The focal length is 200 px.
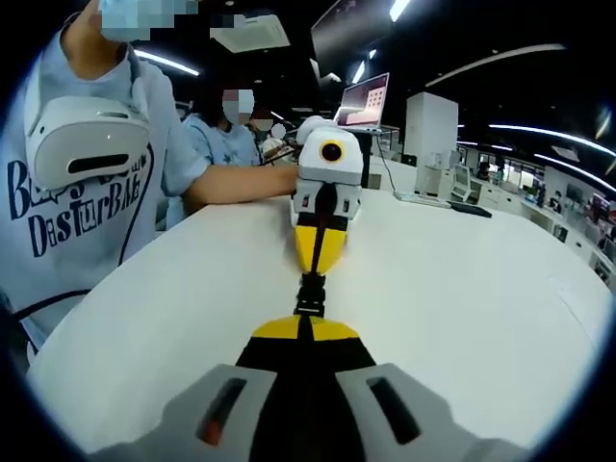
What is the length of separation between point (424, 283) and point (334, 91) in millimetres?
1613

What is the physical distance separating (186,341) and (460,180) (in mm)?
3591

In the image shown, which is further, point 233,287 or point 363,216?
point 363,216

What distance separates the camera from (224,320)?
0.12 m

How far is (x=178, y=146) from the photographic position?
0.29 meters

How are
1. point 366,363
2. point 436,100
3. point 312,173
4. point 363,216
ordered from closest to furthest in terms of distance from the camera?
1. point 366,363
2. point 312,173
3. point 363,216
4. point 436,100

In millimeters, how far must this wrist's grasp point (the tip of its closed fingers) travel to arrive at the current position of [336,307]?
21

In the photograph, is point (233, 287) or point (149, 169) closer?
point (233, 287)

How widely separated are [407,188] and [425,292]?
6.311 ft

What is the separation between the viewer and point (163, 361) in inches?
3.21

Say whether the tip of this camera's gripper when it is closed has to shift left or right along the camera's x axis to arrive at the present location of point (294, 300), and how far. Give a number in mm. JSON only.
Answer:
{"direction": "left", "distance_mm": 22}

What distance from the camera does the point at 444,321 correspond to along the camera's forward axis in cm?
12.2

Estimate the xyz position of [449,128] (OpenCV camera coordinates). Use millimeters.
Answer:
(3266, -2328, 3362)

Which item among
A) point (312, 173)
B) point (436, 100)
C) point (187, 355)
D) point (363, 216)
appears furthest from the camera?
point (436, 100)

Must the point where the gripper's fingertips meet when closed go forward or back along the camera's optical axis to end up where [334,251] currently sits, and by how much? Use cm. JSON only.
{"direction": "forward", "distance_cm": 5.9}

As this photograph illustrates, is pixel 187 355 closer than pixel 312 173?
Yes

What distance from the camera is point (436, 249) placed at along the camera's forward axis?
0.23m

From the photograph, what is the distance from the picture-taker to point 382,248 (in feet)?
0.77

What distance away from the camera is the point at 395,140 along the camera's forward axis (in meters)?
4.73

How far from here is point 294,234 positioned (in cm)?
26.2

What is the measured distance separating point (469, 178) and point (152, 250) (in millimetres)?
3471

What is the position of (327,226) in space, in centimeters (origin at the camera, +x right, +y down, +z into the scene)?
(2.0, -0.3, 20.1)

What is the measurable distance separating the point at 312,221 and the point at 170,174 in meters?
0.29

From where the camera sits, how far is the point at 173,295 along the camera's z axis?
13.9 cm

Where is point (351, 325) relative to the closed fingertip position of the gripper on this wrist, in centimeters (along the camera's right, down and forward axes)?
(1.9, 1.2, 0.0)

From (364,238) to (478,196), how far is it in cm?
312.8

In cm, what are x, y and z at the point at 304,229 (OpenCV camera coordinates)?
(-0.3, 0.0, 19.6)
